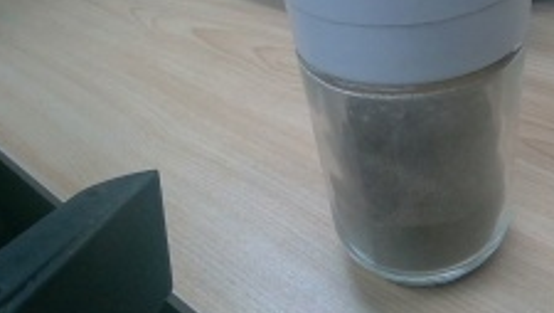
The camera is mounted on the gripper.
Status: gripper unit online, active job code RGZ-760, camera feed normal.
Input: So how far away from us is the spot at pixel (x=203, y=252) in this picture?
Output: 8 in.
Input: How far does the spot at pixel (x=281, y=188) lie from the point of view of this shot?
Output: 8 in.
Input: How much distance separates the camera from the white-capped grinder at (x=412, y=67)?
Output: 4 in.
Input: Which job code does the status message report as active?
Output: The active job code is RGZ-760.
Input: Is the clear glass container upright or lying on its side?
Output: Standing upright
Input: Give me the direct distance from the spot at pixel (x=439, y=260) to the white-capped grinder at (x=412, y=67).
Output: 3 in.
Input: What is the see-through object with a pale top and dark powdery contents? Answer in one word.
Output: Jar
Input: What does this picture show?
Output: A glass jar with a pale cap and dark powdery contents stands on a light wood-grain surface, with a dark gripper part at the lower left.
